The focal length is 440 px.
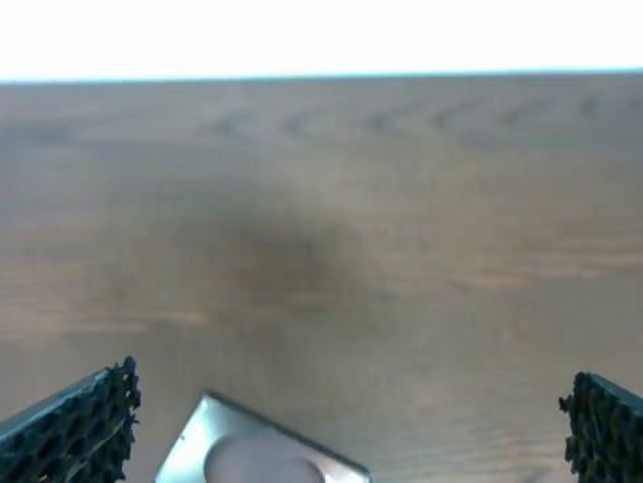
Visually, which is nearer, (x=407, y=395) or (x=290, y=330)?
(x=407, y=395)

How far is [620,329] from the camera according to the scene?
45.0 cm

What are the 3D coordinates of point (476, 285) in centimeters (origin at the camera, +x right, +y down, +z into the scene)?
(17.2, 4.8, 46.9)

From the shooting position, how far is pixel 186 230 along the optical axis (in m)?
0.49

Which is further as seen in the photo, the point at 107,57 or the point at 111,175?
the point at 107,57

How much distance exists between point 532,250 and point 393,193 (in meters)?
0.18

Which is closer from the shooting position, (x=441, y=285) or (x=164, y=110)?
(x=441, y=285)

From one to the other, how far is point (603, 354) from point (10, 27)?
2.503 ft

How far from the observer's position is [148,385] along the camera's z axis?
40.3 cm

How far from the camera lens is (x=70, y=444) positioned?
0.258 feet

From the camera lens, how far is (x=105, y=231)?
480 mm

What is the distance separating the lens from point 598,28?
0.62m

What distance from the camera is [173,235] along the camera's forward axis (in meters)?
0.48

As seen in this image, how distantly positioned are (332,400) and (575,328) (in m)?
0.27

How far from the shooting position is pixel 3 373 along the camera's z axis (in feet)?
1.32

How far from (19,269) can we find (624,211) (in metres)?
0.70

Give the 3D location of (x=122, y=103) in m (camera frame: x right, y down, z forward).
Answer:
(-0.251, -0.174, 0.575)

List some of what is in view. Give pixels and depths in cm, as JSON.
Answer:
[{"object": "phone", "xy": [264, 455], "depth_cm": 36.9}]
